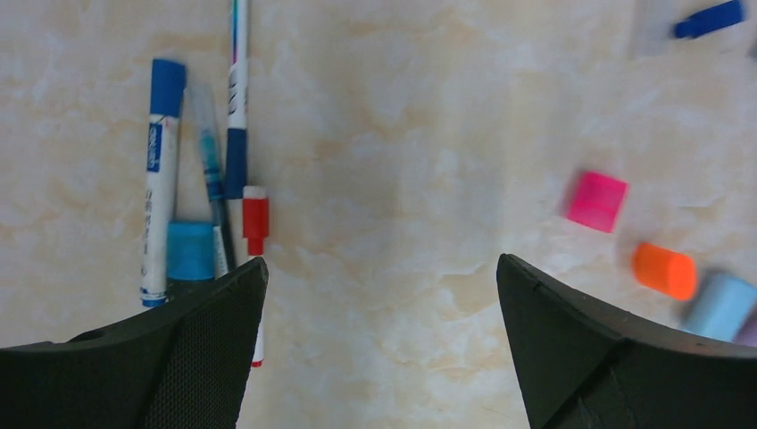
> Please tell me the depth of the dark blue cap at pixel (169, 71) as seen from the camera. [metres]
0.214 metres
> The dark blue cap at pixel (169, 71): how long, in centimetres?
3.0 centimetres
